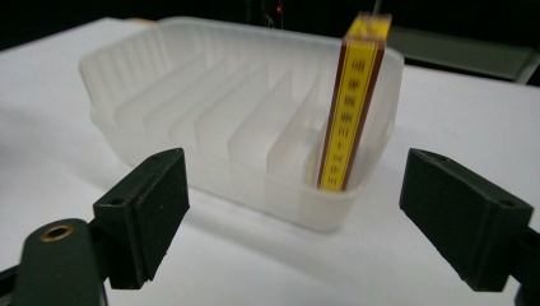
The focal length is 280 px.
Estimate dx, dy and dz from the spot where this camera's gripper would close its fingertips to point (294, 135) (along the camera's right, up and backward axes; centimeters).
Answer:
(1.1, 2.0, -10.6)

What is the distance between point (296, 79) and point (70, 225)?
240 mm

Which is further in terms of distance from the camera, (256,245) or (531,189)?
(531,189)

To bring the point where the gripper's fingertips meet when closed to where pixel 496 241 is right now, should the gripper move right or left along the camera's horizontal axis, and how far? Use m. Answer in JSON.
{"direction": "right", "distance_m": 0.045}

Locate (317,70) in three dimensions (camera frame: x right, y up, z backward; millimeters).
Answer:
(46, 78, -262)

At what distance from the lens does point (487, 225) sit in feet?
0.218

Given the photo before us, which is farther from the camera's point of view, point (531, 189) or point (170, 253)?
point (531, 189)

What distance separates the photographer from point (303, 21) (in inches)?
67.93

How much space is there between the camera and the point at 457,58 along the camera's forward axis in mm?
1483

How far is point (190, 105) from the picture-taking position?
243 mm

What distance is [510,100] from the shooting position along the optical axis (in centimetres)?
35.2

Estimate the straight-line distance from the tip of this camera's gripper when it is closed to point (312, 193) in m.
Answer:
0.063

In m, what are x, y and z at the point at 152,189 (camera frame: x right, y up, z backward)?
(-0.031, -0.010, -0.072)

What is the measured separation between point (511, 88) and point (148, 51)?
0.462 m

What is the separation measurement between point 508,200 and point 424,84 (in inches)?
14.54

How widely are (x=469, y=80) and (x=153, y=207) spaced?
0.464m

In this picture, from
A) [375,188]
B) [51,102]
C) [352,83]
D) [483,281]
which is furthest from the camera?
[51,102]

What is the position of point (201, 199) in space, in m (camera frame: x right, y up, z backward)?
(-0.055, -0.038, -0.227)

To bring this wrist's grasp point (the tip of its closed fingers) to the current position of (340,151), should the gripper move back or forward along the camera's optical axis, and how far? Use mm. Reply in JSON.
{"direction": "forward", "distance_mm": 72}

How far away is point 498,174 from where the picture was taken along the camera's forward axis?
0.252 m

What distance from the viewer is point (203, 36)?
289mm

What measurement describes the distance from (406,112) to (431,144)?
59 mm

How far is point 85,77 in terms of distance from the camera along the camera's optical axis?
220mm

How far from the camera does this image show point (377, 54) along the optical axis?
147mm

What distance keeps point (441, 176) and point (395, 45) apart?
1744 mm

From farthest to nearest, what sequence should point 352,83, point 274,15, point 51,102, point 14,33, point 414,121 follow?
point 274,15
point 14,33
point 51,102
point 414,121
point 352,83

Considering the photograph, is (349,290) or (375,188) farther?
(375,188)
